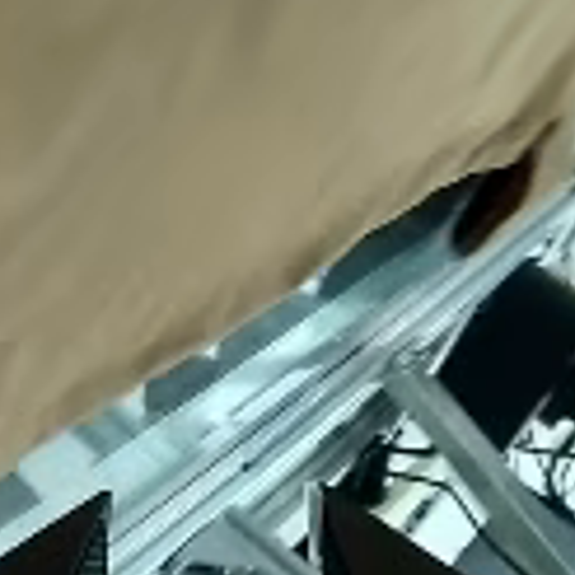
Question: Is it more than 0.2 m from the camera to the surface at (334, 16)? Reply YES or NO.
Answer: YES

